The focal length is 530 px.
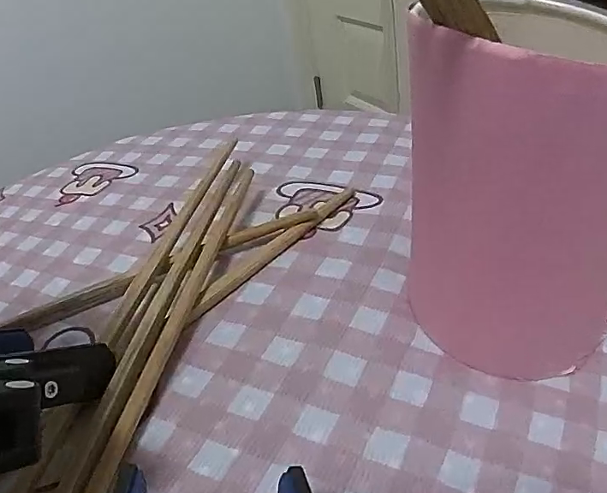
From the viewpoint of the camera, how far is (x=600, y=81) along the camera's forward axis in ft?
0.345

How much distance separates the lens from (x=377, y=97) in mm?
1458

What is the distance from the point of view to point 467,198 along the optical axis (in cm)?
14.4

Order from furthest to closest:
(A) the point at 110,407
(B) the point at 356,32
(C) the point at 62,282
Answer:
(B) the point at 356,32 > (C) the point at 62,282 > (A) the point at 110,407

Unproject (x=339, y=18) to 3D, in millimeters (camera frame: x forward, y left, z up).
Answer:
(1440, -125, 664)

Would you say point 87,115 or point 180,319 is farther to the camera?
point 87,115

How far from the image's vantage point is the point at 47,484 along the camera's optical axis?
5.71 inches

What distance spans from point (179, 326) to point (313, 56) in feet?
5.236

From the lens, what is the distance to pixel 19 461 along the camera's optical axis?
9.5cm

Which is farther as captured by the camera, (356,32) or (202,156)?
(356,32)

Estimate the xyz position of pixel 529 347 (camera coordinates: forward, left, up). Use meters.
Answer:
(0.160, -0.075, -0.029)

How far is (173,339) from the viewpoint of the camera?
0.184 m

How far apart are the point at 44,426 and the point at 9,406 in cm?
8.3

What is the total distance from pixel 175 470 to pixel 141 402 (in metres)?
0.027

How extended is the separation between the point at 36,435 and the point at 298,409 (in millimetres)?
88

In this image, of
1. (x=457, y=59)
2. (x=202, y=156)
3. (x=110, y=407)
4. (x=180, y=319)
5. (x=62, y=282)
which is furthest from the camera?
(x=202, y=156)

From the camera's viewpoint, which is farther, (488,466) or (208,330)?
(208,330)

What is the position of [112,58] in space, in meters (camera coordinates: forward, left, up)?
(1.411, 0.524, 0.569)

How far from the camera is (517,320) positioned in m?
0.155

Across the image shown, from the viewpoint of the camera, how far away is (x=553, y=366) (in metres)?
0.165

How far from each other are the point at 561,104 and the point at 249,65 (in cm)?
164.8

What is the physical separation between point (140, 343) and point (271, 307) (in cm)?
5.3

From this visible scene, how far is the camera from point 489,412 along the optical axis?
0.159 metres
